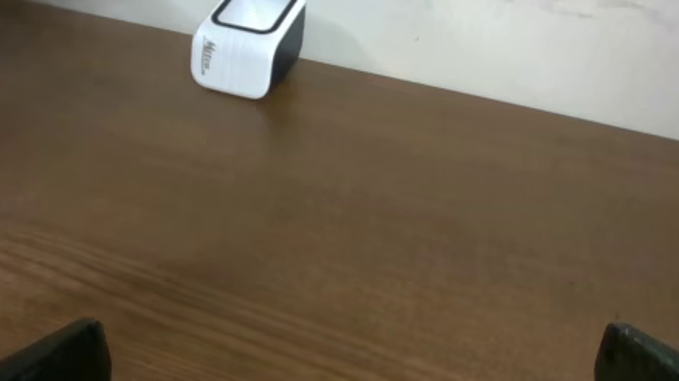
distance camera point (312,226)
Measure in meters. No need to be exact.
around 0.37 m
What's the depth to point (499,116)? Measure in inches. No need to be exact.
around 22 in
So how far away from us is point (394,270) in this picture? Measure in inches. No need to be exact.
around 14 in
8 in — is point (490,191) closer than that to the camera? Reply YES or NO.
NO
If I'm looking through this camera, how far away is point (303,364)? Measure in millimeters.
around 278 mm
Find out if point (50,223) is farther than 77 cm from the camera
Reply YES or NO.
NO
